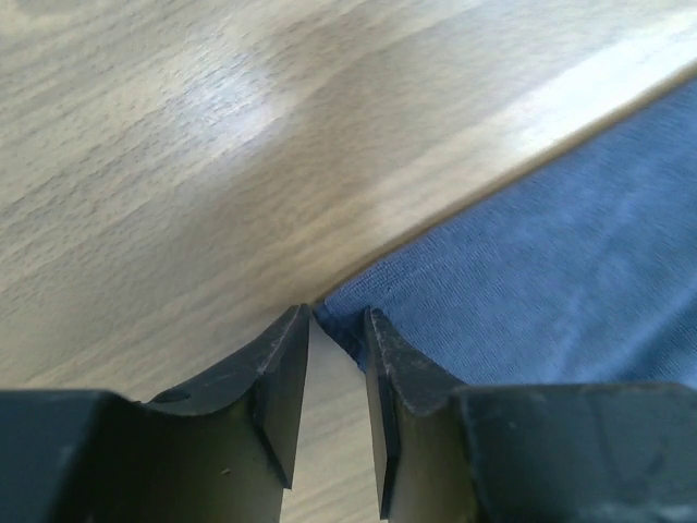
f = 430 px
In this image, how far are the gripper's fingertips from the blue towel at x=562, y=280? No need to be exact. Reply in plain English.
Distance from the fingertips to the blue towel at x=562, y=280: 0.08 meters.

